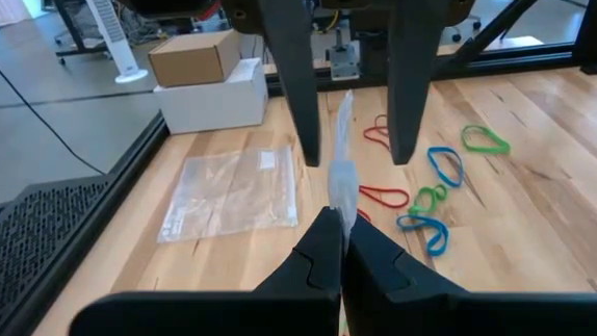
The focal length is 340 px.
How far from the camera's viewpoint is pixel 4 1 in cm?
397.9

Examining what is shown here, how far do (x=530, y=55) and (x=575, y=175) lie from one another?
1.112ft

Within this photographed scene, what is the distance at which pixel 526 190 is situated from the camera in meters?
0.355

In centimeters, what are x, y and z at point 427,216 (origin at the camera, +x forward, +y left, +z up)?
(34.7, -13.5, -5.1)

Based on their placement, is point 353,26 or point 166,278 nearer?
point 166,278

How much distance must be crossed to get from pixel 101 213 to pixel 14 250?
14.57 inches

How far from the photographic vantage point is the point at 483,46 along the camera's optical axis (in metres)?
0.568

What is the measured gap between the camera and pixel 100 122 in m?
2.584

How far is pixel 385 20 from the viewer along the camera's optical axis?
20.94 inches

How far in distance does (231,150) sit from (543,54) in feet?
1.911

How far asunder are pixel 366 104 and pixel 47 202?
0.699 metres

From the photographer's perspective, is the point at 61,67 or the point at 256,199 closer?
the point at 256,199

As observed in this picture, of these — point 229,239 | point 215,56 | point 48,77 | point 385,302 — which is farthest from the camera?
point 48,77

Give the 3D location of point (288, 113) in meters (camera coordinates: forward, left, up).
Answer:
(0.582, 0.017, 0.093)

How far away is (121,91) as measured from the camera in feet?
9.973

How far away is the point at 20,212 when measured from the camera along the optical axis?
718mm

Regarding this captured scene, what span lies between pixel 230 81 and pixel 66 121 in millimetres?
2794

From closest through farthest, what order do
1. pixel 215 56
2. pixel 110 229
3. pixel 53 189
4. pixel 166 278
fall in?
pixel 166 278, pixel 110 229, pixel 215 56, pixel 53 189

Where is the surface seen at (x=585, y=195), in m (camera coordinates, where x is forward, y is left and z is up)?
(0.339, -0.299, -0.028)

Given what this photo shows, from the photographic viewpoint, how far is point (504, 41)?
2.295ft

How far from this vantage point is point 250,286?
310mm

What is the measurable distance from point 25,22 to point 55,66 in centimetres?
85.4
